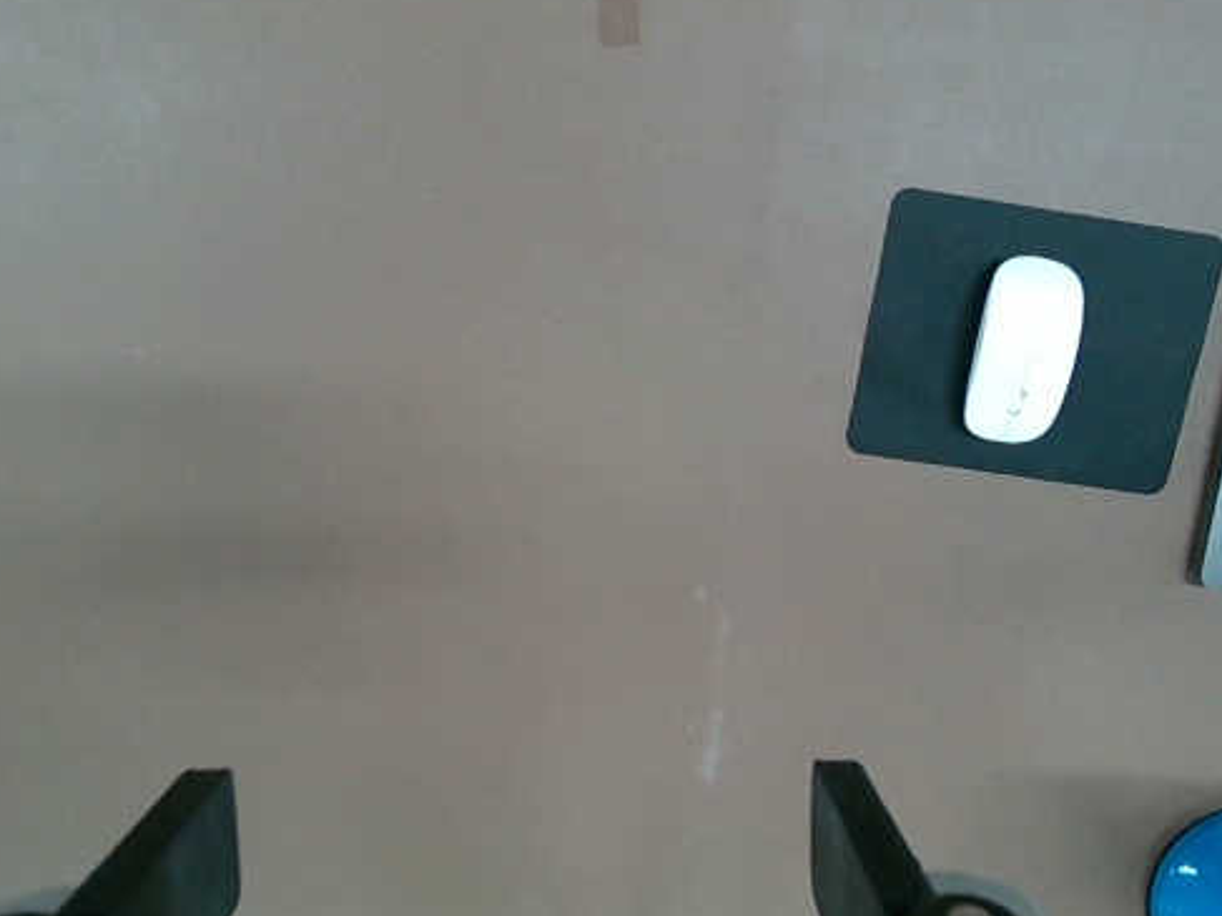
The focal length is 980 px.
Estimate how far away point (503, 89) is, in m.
0.561
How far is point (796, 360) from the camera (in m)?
0.592
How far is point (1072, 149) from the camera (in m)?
0.570
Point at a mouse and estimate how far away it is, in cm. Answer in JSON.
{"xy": [1030, 327], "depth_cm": 56.6}
